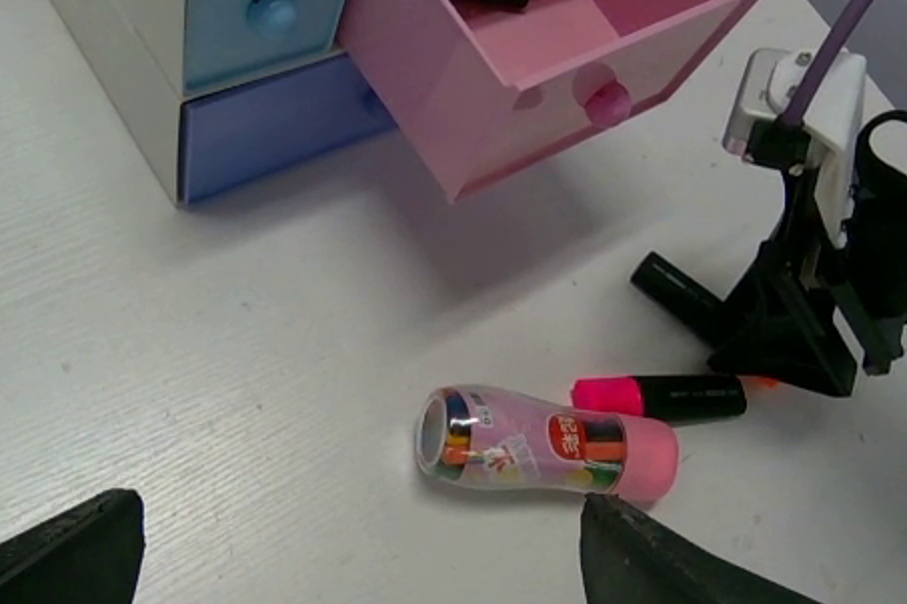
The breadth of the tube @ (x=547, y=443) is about 0.041 m.
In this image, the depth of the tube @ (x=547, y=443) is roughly 0.366 m.
